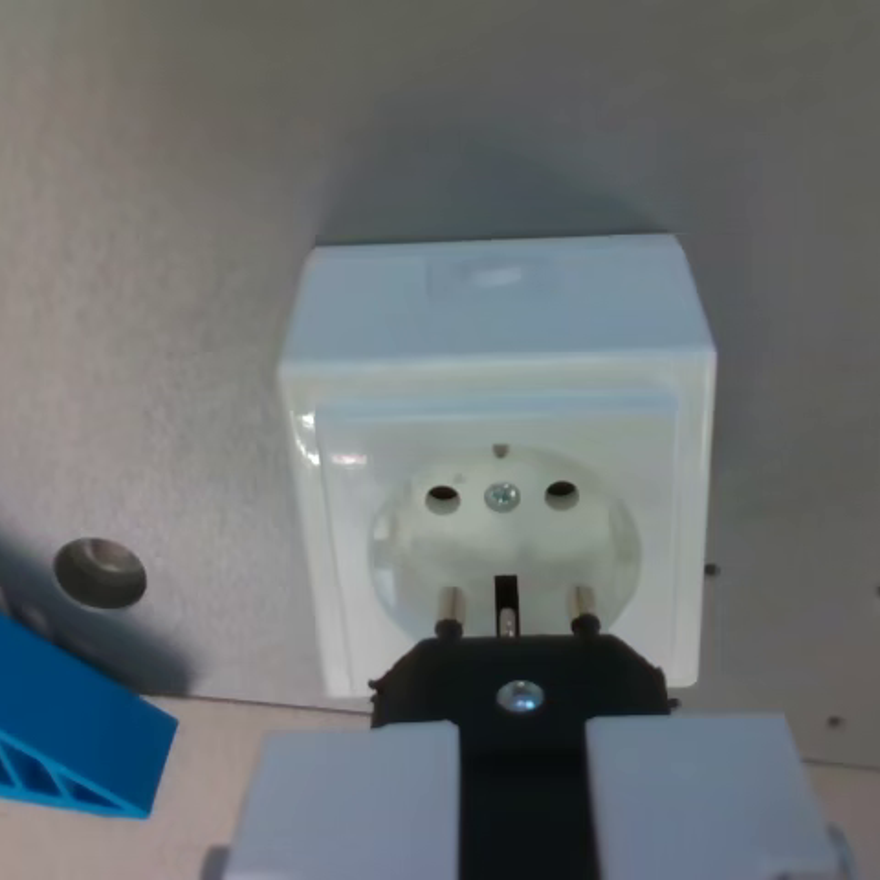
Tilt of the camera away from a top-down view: 30 deg
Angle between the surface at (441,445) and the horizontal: 8 deg
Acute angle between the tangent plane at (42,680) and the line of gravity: 3 deg
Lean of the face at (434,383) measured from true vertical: 56 deg
